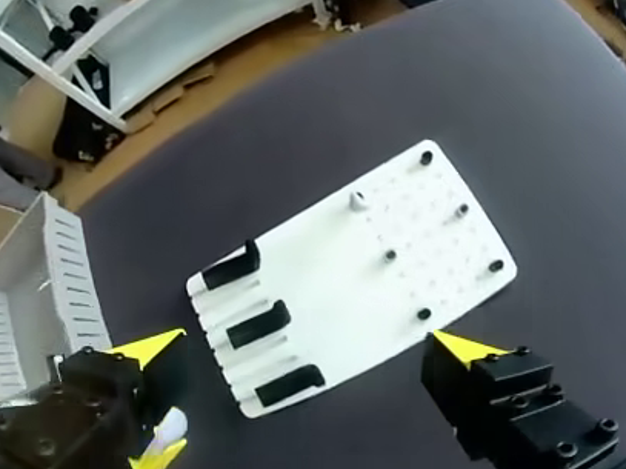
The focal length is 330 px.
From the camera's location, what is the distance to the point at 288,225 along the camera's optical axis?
319 mm

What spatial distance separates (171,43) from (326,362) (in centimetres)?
158.6

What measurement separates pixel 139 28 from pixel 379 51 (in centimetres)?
168.5

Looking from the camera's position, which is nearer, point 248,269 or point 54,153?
point 248,269

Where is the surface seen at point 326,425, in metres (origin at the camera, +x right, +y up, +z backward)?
(0.013, -0.183, -0.273)

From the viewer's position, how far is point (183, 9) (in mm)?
1313

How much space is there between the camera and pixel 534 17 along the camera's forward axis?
0.32 meters

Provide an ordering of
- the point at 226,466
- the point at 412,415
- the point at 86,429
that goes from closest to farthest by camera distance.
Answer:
the point at 86,429 < the point at 412,415 < the point at 226,466

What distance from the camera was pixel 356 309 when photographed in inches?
11.36

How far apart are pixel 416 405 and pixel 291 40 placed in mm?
1483

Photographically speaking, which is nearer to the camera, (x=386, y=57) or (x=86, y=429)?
(x=86, y=429)

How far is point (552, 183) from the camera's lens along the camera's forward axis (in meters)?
0.27

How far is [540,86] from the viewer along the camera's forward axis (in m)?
0.30

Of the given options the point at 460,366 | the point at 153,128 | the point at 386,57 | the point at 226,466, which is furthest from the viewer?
the point at 153,128

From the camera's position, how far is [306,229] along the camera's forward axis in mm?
315

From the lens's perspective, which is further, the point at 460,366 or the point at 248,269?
the point at 248,269

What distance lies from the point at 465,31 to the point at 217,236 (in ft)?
1.33

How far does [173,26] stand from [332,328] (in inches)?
66.34

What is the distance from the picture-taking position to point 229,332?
0.932 feet

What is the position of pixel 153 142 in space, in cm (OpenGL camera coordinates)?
(-74.5, 42.4, -134.2)

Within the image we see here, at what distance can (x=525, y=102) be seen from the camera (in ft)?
0.97

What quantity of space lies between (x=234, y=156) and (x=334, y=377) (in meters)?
0.26

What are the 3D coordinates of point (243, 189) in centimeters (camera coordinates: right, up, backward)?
(-7.5, 4.8, -34.5)
